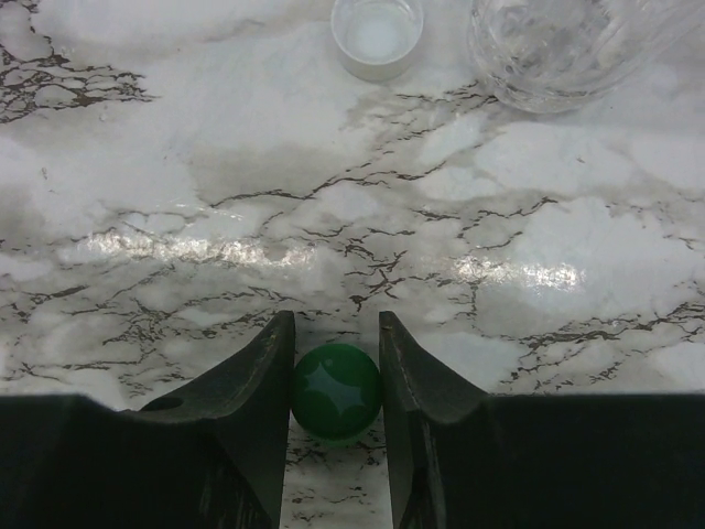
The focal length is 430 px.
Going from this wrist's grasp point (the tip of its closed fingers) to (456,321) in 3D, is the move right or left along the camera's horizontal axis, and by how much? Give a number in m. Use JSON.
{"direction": "right", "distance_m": 0.042}

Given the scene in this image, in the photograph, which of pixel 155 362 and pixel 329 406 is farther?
pixel 155 362

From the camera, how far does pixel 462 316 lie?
0.502 feet

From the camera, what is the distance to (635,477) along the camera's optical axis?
30 millimetres

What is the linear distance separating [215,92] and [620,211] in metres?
0.153

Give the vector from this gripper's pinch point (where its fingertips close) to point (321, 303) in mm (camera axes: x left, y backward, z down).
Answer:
(6, -5, -7)

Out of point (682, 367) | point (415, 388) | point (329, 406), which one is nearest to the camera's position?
point (415, 388)

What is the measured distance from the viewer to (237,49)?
0.520ft

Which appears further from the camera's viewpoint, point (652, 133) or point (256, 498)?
point (652, 133)

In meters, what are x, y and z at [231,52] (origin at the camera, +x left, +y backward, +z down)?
(0.046, -0.158, -0.079)

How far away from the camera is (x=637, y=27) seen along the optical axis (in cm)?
15.6

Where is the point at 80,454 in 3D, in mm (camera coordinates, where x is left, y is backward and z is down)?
(25, -38, 17)

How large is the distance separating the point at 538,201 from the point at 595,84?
0.048 metres

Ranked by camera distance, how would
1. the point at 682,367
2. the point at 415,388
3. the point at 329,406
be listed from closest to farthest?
1. the point at 415,388
2. the point at 329,406
3. the point at 682,367

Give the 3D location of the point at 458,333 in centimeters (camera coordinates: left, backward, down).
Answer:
(-3.6, -15.3, 2.3)

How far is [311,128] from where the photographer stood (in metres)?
0.157

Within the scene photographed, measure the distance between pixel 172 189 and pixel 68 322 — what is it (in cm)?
6.1

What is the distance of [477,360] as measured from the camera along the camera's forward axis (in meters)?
0.152

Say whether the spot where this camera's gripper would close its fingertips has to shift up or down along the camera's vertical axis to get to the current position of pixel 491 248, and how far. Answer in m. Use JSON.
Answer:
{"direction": "up", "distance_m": 0.026}

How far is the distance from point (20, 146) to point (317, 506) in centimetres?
17.0

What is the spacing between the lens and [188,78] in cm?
15.8

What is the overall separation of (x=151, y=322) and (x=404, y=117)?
11.8 cm

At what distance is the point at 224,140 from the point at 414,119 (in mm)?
70

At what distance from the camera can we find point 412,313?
153 mm

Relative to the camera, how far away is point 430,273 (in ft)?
0.505

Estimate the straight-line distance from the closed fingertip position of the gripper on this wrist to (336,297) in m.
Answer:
0.010

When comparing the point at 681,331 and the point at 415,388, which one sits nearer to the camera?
the point at 415,388
